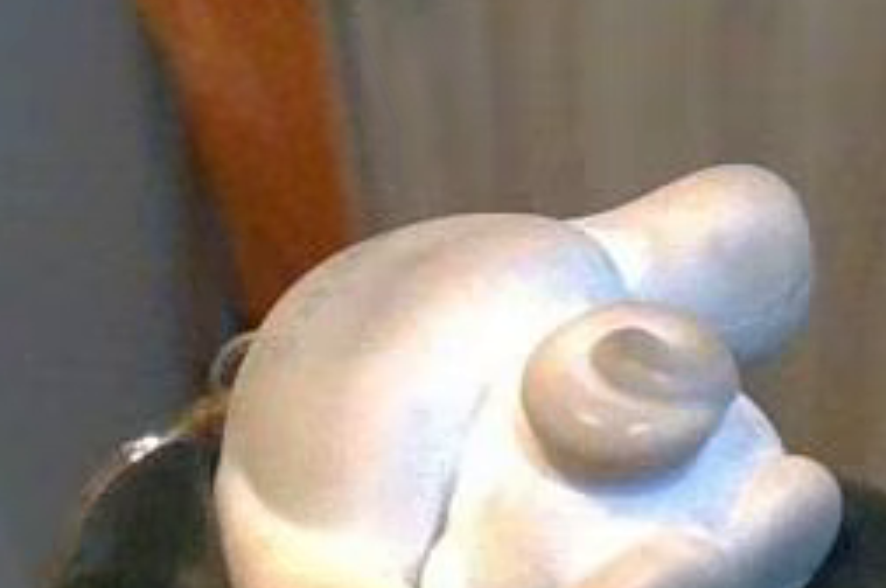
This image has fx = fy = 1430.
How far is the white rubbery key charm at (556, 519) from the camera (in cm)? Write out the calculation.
Real span: about 3.5 cm
Endpoints: (227, 581), (823, 469)
Span in the image = sqrt((823 - 227)^2 + (581 - 469)^2) = 606 px
Distance from the camera = focal length * real span / span in the image = 1430 * 3.5 / 606 = 8.3 cm
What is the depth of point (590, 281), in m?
0.09
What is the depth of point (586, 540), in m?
0.08
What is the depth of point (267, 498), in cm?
8.6
